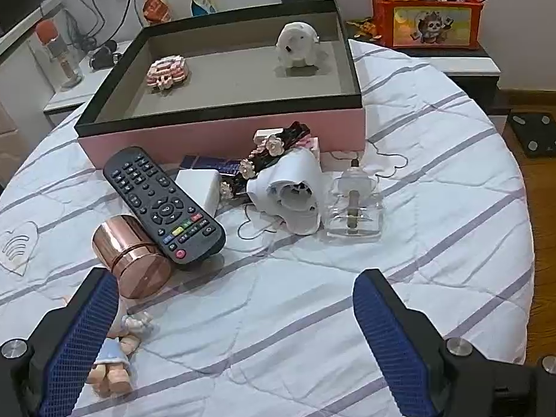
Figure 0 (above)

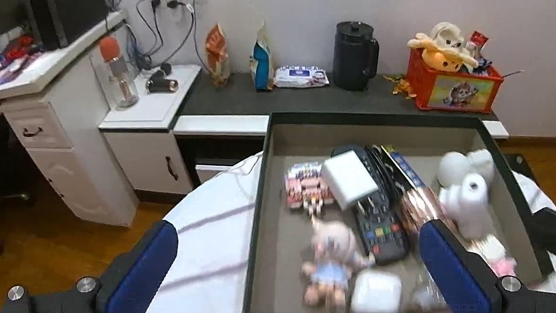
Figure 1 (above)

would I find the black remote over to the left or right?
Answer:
right
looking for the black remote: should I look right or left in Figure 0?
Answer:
left
